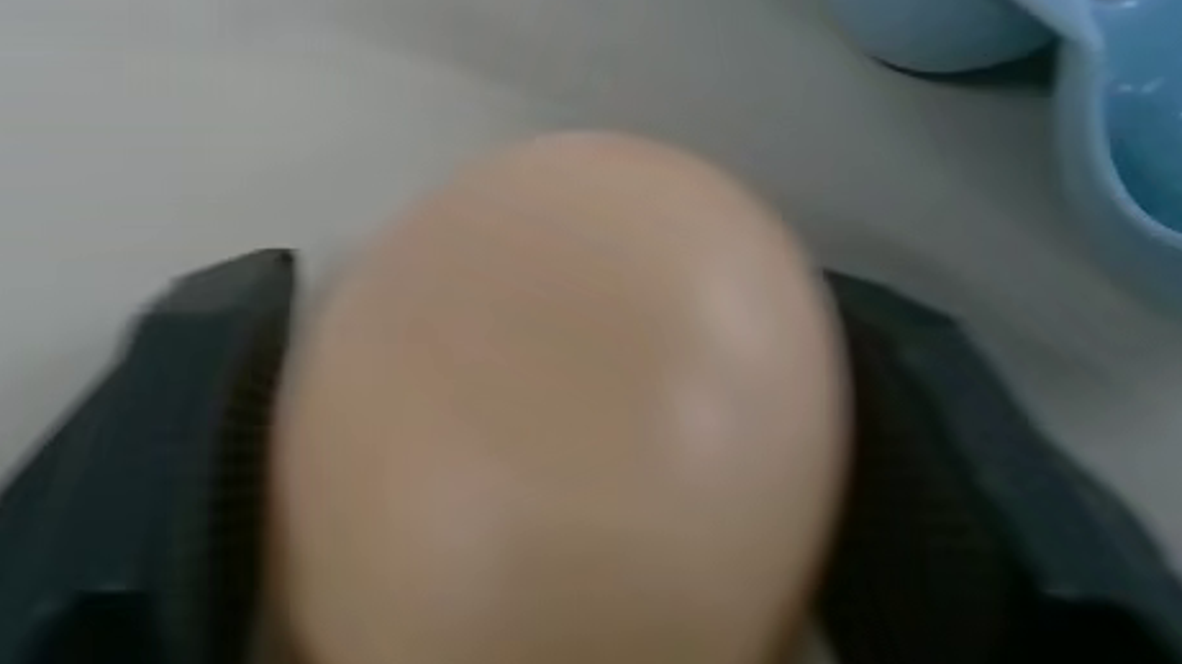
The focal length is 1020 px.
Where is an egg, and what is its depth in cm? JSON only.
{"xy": [560, 457], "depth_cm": 6.5}
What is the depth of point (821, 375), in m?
0.073
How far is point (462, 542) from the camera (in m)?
0.064
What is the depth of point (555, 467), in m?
0.065
